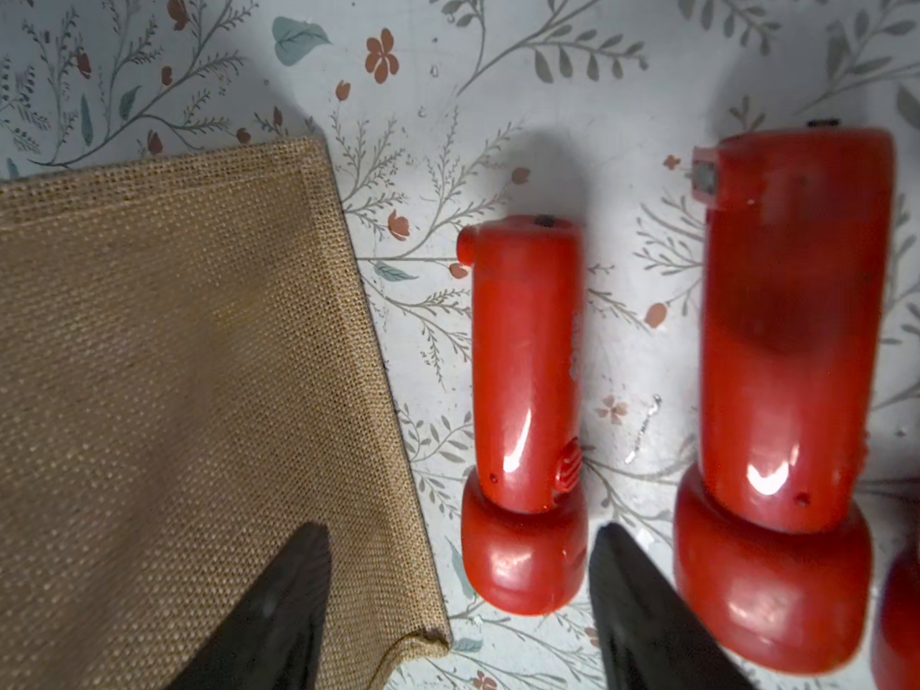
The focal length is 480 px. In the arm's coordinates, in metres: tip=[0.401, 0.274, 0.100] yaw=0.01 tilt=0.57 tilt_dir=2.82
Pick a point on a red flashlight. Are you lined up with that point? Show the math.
Red flashlight: pixel (524, 375)
Going straight down, the gripper lands at: (583, 396)
Gap right in the image ≈ -0.015 m
Gap up in the image ≈ 0.008 m
Image right, in the arm's axes = (cos(yaw), sin(yaw)) = (cos(0.01), sin(0.01)) = (1.000, 0.010)
Image up, in the arm's axes = (-sin(yaw), cos(yaw)) = (-0.010, 1.000)
Move = gap right × image right + gap up × image up = -0.015 × (1.000, 0.010) + 0.008 × (-0.010, 1.000) = (-0.015, 0.008) m
Target = tip + move = (0.401, 0.274) + (-0.015, 0.008) = (0.386, 0.282) m
Distance to move = √((-0.015)² + 0.008²) = 0.017 m
Lined up (within 0.02 m)? 0.017 < 0.02, so yes
